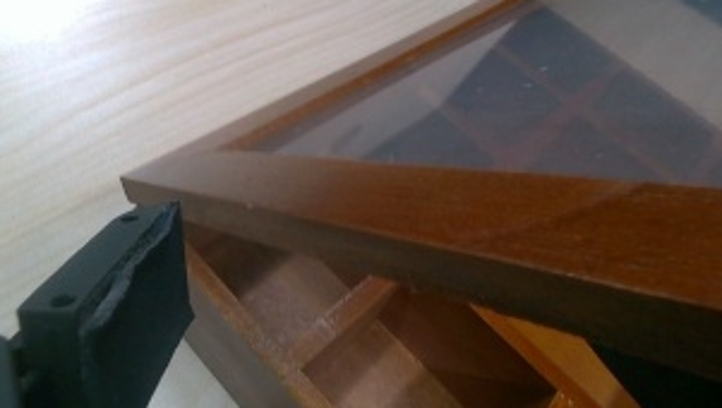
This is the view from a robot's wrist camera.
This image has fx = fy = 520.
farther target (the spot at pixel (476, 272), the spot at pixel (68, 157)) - The spot at pixel (68, 157)
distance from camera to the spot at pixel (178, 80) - 26 centimetres
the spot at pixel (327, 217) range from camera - 9 centimetres
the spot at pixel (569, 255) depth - 6 centimetres
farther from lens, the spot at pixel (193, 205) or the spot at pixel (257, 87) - The spot at pixel (257, 87)
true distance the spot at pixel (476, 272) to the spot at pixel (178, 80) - 23 centimetres
